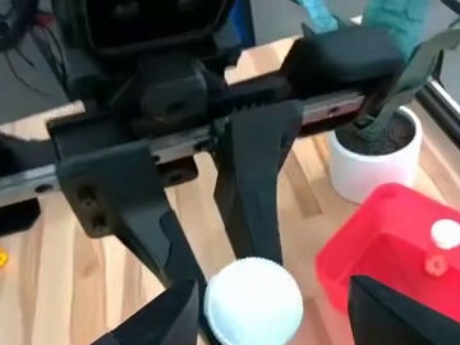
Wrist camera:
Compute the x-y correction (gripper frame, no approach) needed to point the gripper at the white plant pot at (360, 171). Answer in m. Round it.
Shift 0.11m right and 0.04m down.
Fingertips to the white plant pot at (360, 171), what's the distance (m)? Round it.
Around 0.36m to the white plant pot at (360, 171).
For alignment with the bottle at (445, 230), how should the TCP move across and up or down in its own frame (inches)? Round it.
The gripper should go 7in right and 3in down.
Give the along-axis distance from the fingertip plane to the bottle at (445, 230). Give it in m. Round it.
0.25m from the fingertips.
